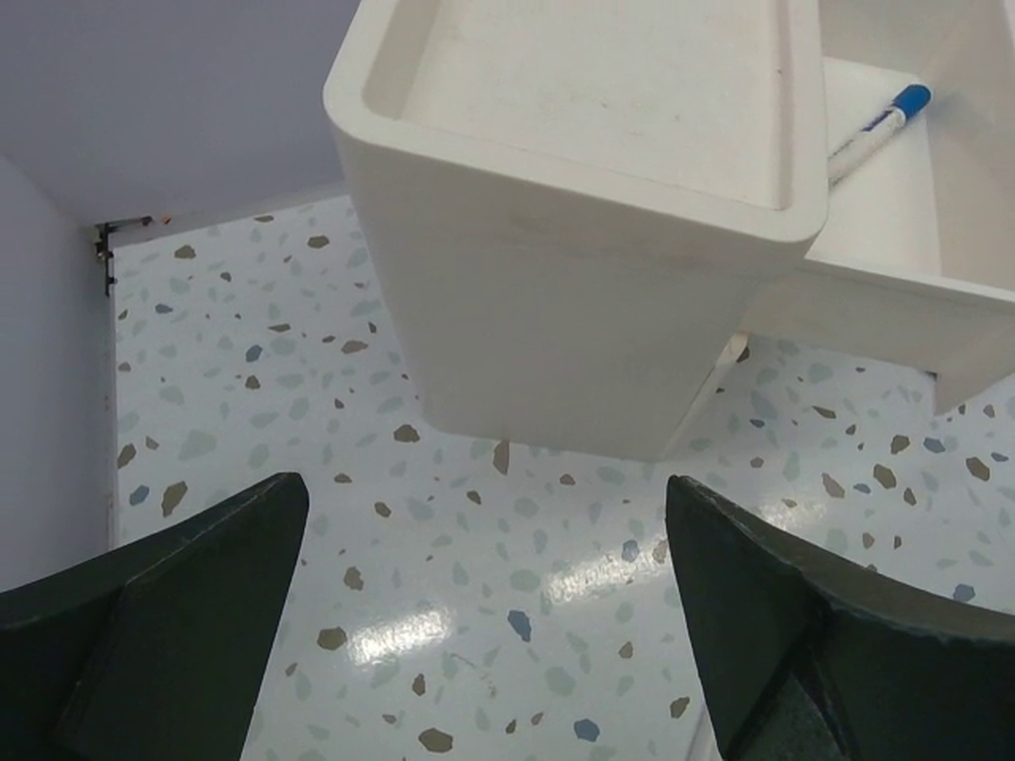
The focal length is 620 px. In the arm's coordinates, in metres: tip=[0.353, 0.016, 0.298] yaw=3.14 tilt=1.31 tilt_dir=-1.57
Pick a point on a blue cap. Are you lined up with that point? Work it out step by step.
Blue cap: at (911, 102)
Going straight down, the gripper lands at: (513, 622)
Gap right in the image ≈ 0.257 m
Gap up in the image ≈ 0.289 m
Image right, in the arm's axes = (cos(yaw), sin(yaw)) = (cos(3.14), sin(3.14)) = (-1.000, 0.002)
Image up, in the arm's axes = (-sin(yaw), cos(yaw)) = (-0.002, -1.000)
Move = gap right × image right + gap up × image up = 0.257 × (-1.000, 0.002) + 0.289 × (-0.002, -1.000) = (-0.258, -0.288) m
Target = tip + move = (0.353, 0.016) + (-0.258, -0.288) = (0.095, -0.272) m
Distance to move = √((-0.258)² + (-0.288)²) = 0.387 m
Lined up (within 0.02 m)? 0.387 ≥ 0.02, so no
